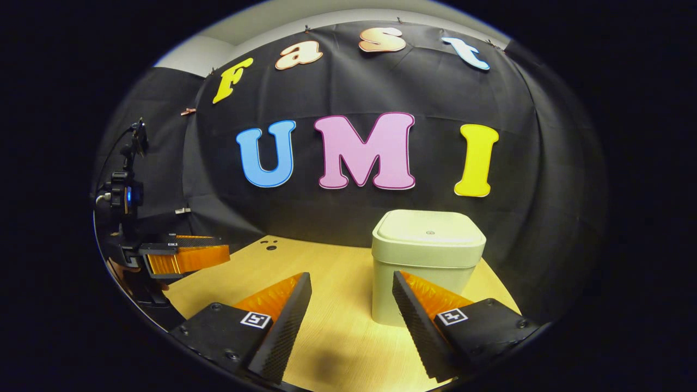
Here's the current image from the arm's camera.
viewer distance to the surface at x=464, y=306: 0.07 m
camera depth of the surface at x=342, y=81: 0.49 m
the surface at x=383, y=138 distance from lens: 0.54 m
